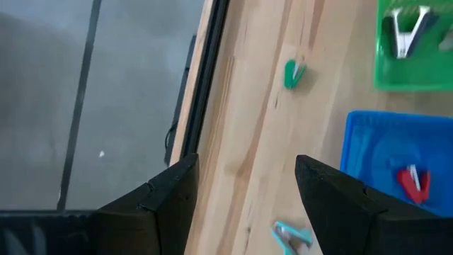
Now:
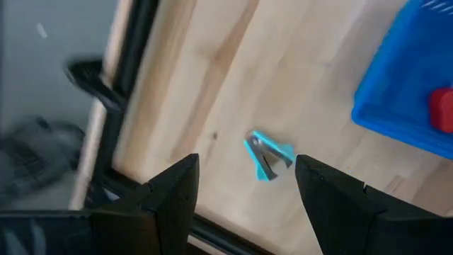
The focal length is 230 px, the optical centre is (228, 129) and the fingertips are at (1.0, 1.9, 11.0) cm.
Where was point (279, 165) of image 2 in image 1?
[302, 248]
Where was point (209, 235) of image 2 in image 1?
out of view
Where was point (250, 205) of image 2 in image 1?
out of view
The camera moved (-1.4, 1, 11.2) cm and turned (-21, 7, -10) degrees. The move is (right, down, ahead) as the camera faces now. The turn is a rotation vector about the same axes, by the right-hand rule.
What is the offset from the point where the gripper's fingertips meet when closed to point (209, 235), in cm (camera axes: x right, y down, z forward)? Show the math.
Same point in image 1: out of view, so can't triangulate
Depth by eye: about 31.0 cm
Right of the camera = (x - centre x) * depth / focal length = (209 - 228) * 31.0 / 230 = -2.6 cm
Down from the camera = (y - centre y) * depth / focal length = (235 - 129) * 31.0 / 230 = 14.3 cm
From the fingertips = (right, down, depth) - fingertips = (-2.6, 14.3, 31.0) - (1.0, 1.9, 11.0) = (-3.6, 12.4, 20.0) cm
Would closing now pinch that exact spot? no
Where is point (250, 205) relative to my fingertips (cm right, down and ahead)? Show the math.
Same point in image 1: out of view, so can't triangulate
Depth by eye: about 29.2 cm
Right of the camera = (x - centre x) * depth / focal length = (250 - 228) * 29.2 / 230 = 2.8 cm
Down from the camera = (y - centre y) * depth / focal length = (205 - 129) * 29.2 / 230 = 9.6 cm
From the fingertips = (right, down, depth) - fingertips = (2.8, 9.6, 29.2) - (1.0, 1.9, 11.0) = (1.8, 7.7, 18.2) cm
Would closing now pinch that exact spot? no
